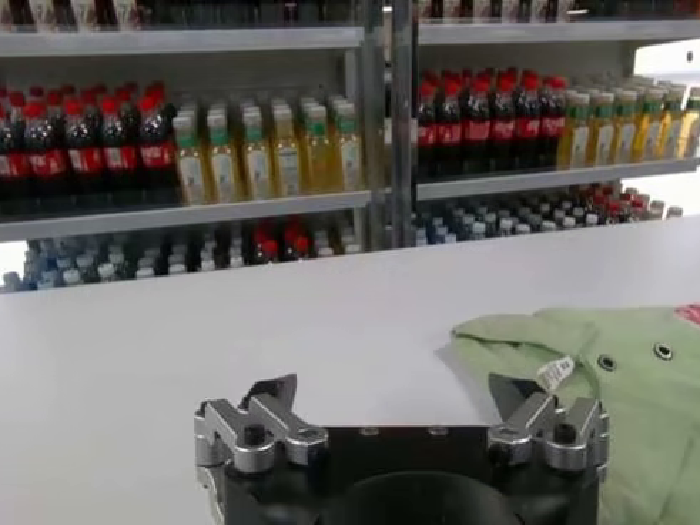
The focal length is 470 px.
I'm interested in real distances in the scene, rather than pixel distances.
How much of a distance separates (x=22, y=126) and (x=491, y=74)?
1.151m

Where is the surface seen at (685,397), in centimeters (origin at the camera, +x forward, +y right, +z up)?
(31.6, 23.3, -9.4)

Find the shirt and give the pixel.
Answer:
(568, 403)

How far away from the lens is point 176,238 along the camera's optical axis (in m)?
1.308

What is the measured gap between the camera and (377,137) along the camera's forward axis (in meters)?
1.038

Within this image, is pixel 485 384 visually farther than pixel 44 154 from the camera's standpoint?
No

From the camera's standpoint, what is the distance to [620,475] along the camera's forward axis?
0.889 feet

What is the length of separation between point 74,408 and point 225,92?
3.603 feet

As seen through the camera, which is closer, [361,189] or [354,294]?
[354,294]

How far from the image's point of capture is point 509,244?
2.067 feet

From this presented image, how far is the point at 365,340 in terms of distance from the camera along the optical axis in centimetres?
44.6

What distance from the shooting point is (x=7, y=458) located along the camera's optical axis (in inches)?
13.11

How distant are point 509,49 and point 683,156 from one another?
0.589 m

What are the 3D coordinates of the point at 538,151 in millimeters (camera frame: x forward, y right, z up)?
(1225, 497, 290)

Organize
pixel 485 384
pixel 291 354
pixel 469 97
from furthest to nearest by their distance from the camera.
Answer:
pixel 469 97
pixel 291 354
pixel 485 384

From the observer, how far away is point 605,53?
149.9 cm

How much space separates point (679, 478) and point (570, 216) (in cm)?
123.0

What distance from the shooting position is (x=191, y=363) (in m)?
0.424
